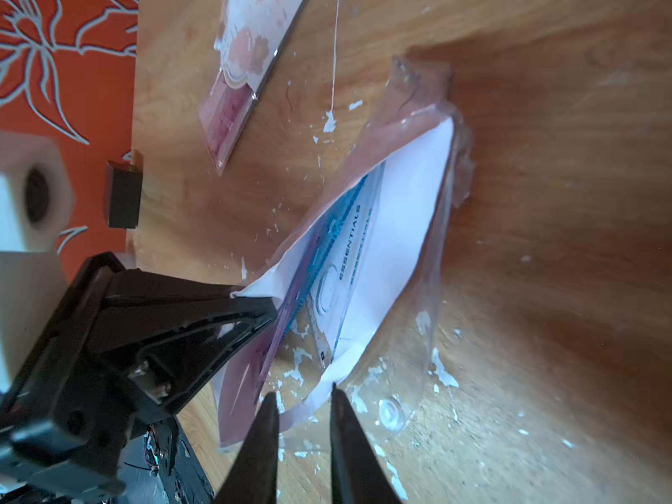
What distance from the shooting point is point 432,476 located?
0.460 ft

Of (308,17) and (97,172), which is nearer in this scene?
(308,17)

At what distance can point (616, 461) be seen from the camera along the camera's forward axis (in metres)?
0.103

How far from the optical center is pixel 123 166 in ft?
1.542

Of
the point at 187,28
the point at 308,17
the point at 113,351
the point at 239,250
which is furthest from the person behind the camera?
the point at 187,28

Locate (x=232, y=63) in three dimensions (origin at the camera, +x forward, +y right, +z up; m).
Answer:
(0.234, -0.091, 0.153)

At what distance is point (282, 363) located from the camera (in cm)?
21.2

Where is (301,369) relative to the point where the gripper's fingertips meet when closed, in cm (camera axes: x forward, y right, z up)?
(10.3, -1.5, -2.9)

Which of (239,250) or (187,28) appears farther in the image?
(187,28)

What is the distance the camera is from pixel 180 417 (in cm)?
34.8

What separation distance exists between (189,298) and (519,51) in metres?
0.173

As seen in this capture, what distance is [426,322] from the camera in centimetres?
14.2

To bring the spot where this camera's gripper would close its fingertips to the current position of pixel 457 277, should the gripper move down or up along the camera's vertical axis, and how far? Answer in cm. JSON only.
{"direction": "up", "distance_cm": 3.8}

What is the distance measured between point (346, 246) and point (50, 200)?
0.412ft

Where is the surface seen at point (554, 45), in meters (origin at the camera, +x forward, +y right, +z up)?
(0.111, 0.079, 0.070)

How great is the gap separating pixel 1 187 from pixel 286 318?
0.439 ft

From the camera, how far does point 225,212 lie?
0.271 meters

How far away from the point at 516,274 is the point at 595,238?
25mm

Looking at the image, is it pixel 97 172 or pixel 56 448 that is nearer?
pixel 56 448

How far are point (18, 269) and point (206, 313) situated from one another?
2.79 inches

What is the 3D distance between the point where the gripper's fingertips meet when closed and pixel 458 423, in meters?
0.077

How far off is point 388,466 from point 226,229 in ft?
0.718

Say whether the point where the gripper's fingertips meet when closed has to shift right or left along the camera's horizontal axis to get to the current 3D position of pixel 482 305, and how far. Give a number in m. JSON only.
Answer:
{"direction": "right", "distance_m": 0.071}

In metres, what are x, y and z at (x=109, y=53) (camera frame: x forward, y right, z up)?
(0.507, -0.452, 0.369)

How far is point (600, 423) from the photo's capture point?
105 mm

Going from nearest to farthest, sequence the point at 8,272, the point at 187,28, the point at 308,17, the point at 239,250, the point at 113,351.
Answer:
the point at 8,272 → the point at 113,351 → the point at 308,17 → the point at 239,250 → the point at 187,28

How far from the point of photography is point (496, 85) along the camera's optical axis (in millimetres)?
122
